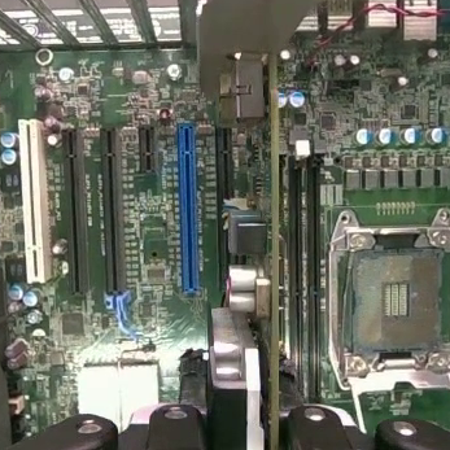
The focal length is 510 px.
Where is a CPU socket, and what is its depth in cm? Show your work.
Location: (394, 296)
Opposite edges: (394, 227), (394, 367)
Apparent size = 367 − 227 = 140 px
Real size ≈ 7.9 cm
Depth = focal length × real size / apparent size = 510 × 7.9 / 140 = 28.8 cm
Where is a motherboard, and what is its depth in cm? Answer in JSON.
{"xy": [406, 121], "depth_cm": 28.1}
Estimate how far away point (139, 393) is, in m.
0.284
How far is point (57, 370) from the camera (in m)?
0.286
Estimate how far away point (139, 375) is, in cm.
28.4
